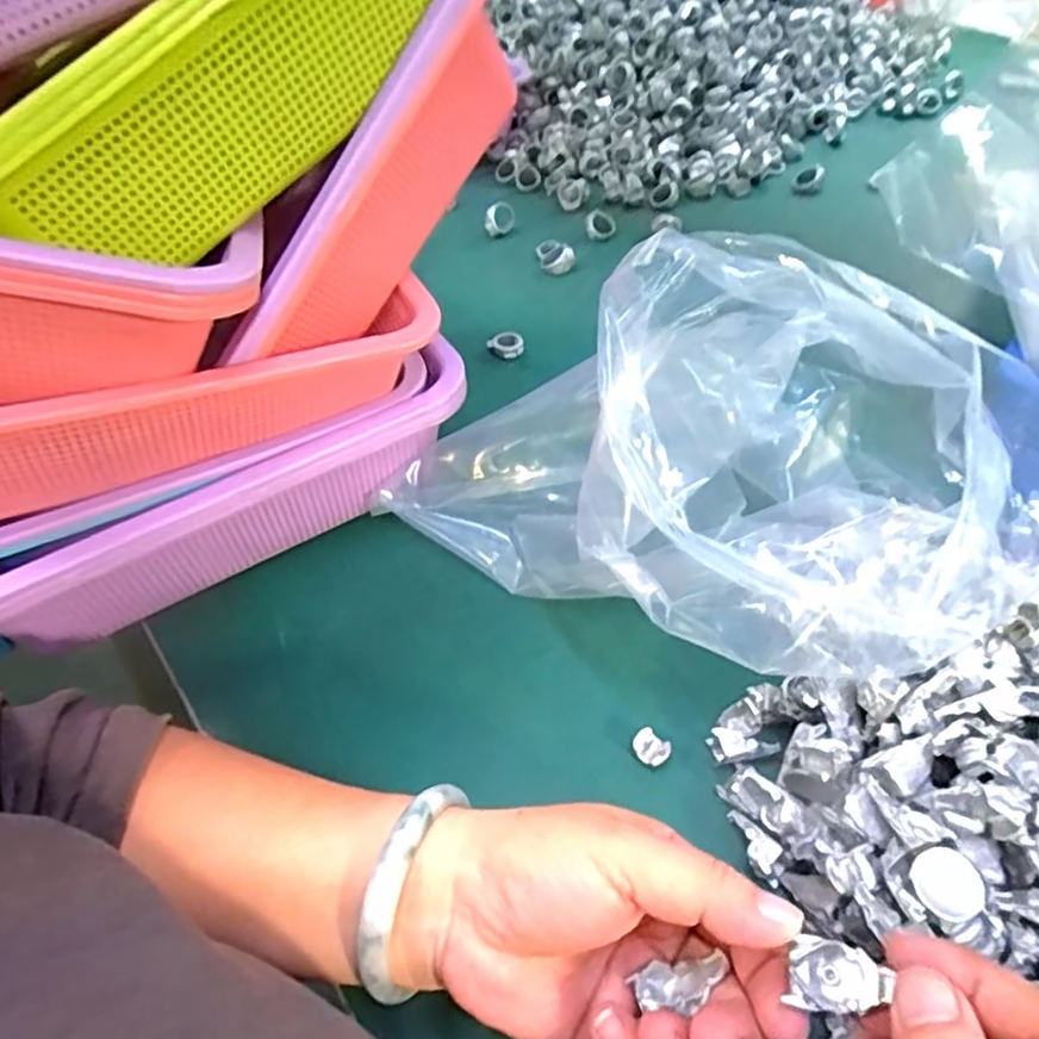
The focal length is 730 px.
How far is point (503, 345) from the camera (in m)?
0.582
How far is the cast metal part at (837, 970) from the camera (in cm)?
20.5
